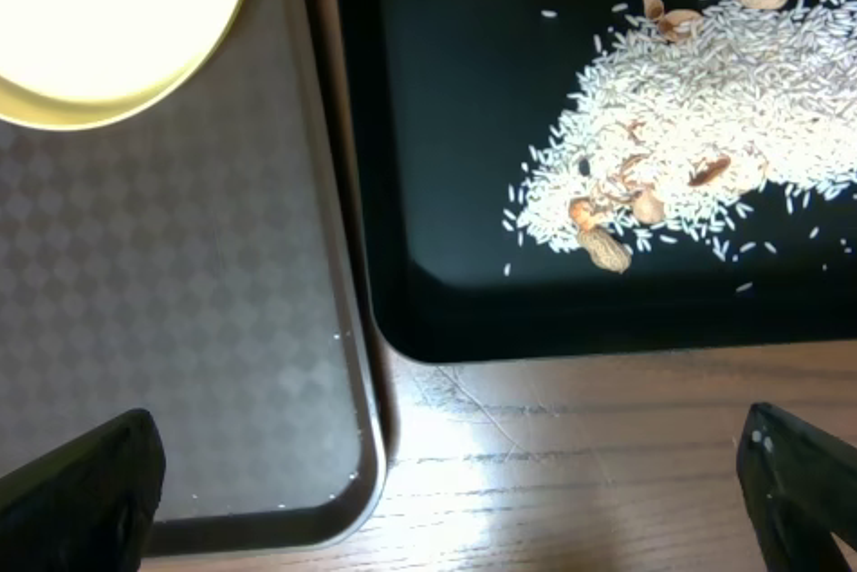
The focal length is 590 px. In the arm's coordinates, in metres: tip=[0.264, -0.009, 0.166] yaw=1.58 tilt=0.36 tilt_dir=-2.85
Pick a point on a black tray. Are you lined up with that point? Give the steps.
Black tray: at (444, 313)
Spot straight below the gripper: (480, 286)
Gap right in the image ≈ -0.016 m
Gap up in the image ≈ -0.013 m
Image right, in the arm's axes = (cos(yaw), sin(yaw)) = (cos(1.58), sin(1.58)) = (-0.009, 1.000)
Image up, in the arm's axes = (-sin(yaw), cos(yaw)) = (-1.000, -0.009)
Move = gap right × image right + gap up × image up = -0.016 × (-0.009, 1.000) + (-0.013) × (-1.000, -0.009) = (0.013, -0.016) m
New position = tip + move = (0.264, -0.009) + (0.013, -0.016) = (0.277, -0.025) m
Length of the move = √(0.013² + (-0.016)²) = 0.021 m
Lined up (within 0.02 m)? 0.021 ≥ 0.02, so no
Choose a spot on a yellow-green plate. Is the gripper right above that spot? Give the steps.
Yellow-green plate: at (47, 4)
Spot straight below the gripper: (480, 286)
Gap right in the image ≈ -0.206 m
Gap up in the image ≈ 0.132 m
Image right, in the arm's axes = (cos(yaw), sin(yaw)) = (cos(1.58), sin(1.58)) = (-0.009, 1.000)
Image up, in the arm's axes = (-sin(yaw), cos(yaw)) = (-1.000, -0.009)
Move = gap right × image right + gap up × image up = -0.206 × (-0.009, 1.000) + 0.132 × (-1.000, -0.009) = (-0.130, -0.207) m
New position = tip + move = (0.264, -0.009) + (-0.130, -0.207) = (0.134, -0.216) m
Length of the move = √((-0.130)² + (-0.207)²) = 0.244 m
Lined up (within 0.02 m)? 0.244 ≥ 0.02, so no
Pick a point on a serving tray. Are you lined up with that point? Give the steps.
Serving tray: at (103, 284)
Spot straight below the gripper: (480, 286)
Gap right in the image ≈ -0.188 m
Gap up in the image ≈ -0.002 m
Image right, in the arm's axes = (cos(yaw), sin(yaw)) = (cos(1.58), sin(1.58)) = (-0.009, 1.000)
Image up, in the arm's axes = (-sin(yaw), cos(yaw)) = (-1.000, -0.009)
Move = gap right × image right + gap up × image up = -0.188 × (-0.009, 1.000) + (-0.002) × (-1.000, -0.009) = (0.004, -0.188) m
New position = tip + move = (0.264, -0.009) + (0.004, -0.188) = (0.268, -0.197) m
Length of the move = √(0.004² + (-0.188)²) = 0.188 m
Lined up (within 0.02 m)? 0.188 ≥ 0.02, so no
